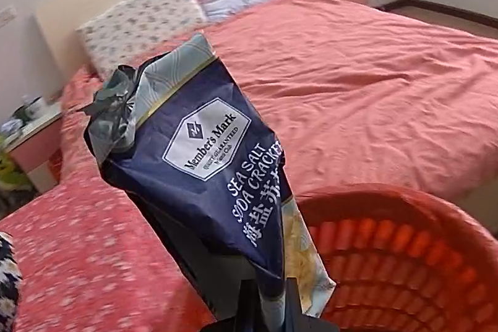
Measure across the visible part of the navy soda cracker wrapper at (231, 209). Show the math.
Physical span ≈ 3.9 cm
Endpoints: (169, 252), (284, 174)
Span in pixels = sqrt((284 - 169)^2 + (252 - 174)^2) = 139 px
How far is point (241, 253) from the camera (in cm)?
9.2
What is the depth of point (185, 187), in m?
0.089
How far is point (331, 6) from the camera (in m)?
1.575
